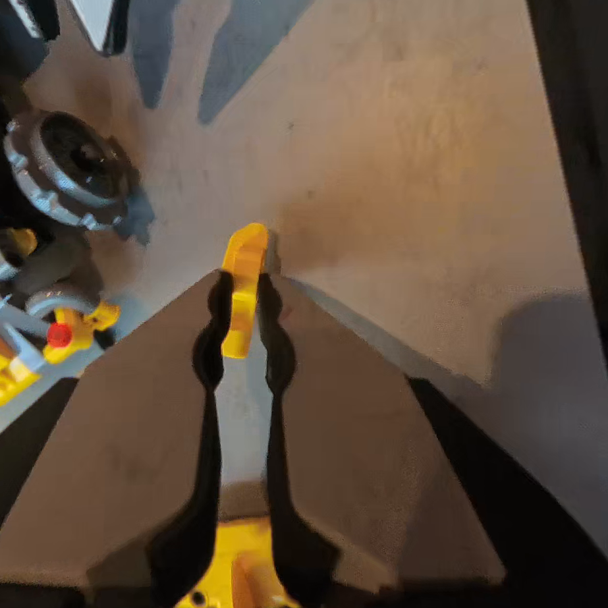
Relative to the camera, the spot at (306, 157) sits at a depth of 6.0 in.
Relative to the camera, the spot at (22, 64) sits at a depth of 7.1 in.
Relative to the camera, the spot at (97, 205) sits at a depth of 5.9 in.
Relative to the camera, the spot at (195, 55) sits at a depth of 6.3 in.
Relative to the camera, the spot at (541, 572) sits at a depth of 2.6 in.
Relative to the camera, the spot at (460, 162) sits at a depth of 5.5 in.
